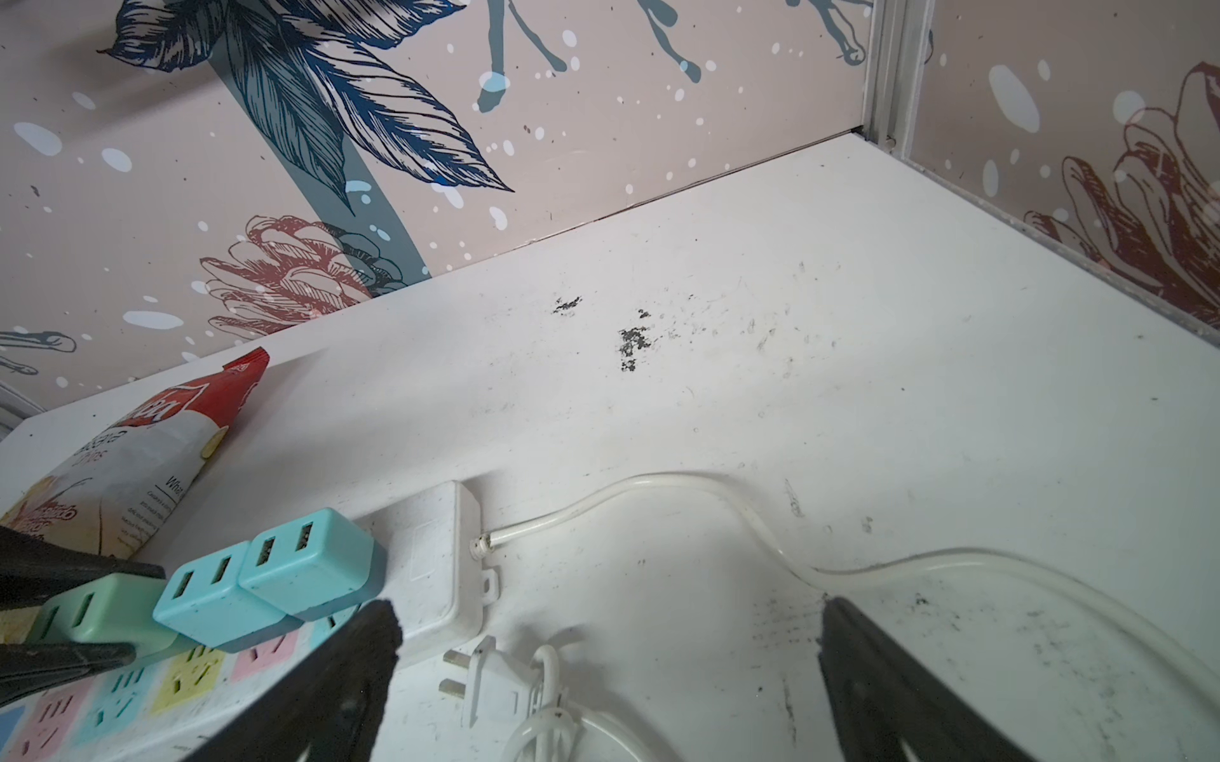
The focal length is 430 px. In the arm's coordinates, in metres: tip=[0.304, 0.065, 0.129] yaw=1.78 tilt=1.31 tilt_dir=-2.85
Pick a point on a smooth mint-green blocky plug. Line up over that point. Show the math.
Smooth mint-green blocky plug: pixel (315, 562)
Going straight down, the gripper lands at: (689, 731)
Offset right in the image ≈ -0.144 m
Offset up in the image ≈ 0.051 m
Image right, in the arm's axes = (cos(yaw), sin(yaw)) = (cos(1.78), sin(1.78)) = (-0.208, 0.978)
Image up, in the arm's axes = (-sin(yaw), cos(yaw)) = (-0.978, -0.208)
Move = offset right × image right + offset up × image up = -0.144 × (-0.208, 0.978) + 0.051 × (-0.978, -0.208) = (-0.020, -0.151) m
Goal = tip + move = (0.304, 0.065) + (-0.020, -0.151) = (0.284, -0.086) m
Distance to move = √((-0.020)² + (-0.151)²) = 0.152 m
Lined up before moving (within 0.02 m)? 0.152 ≥ 0.02, so no
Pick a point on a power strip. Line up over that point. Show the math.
Power strip: pixel (137, 715)
Going straight down, the gripper lands at: (689, 731)
Offset right in the image ≈ -0.265 m
Offset up in the image ≈ 0.015 m
Image right, in the arm's axes = (cos(yaw), sin(yaw)) = (cos(1.78), sin(1.78)) = (-0.208, 0.978)
Image up, in the arm's axes = (-sin(yaw), cos(yaw)) = (-0.978, -0.208)
Move = offset right × image right + offset up × image up = -0.265 × (-0.208, 0.978) + 0.015 × (-0.978, -0.208) = (0.040, -0.262) m
Goal = tip + move = (0.304, 0.065) + (0.040, -0.262) = (0.344, -0.197) m
Distance to move = √(0.040² + (-0.262)²) = 0.265 m
Lined up before moving (within 0.02 m)? 0.265 ≥ 0.02, so no
